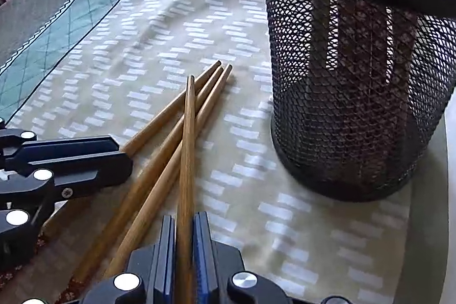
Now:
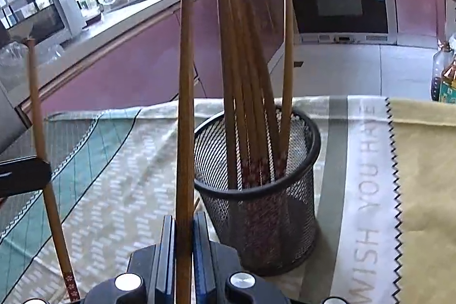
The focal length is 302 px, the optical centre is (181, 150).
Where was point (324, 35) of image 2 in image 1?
out of view
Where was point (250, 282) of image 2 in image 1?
on the gripper
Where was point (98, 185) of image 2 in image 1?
[77, 53]
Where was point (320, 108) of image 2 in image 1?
out of view
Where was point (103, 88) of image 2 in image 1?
out of view
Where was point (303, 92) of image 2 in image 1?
hidden
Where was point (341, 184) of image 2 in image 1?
hidden
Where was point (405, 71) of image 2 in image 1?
hidden
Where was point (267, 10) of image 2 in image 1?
out of view
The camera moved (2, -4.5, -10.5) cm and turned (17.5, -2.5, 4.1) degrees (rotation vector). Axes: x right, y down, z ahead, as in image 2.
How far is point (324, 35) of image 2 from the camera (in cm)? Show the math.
Same point in image 1: out of view, so can't triangulate
Estimated depth ≈ 209.4 cm
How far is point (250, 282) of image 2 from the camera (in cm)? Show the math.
Same point in image 1: it moves with the camera, so can't triangulate
Estimated depth ≈ 7.8 cm
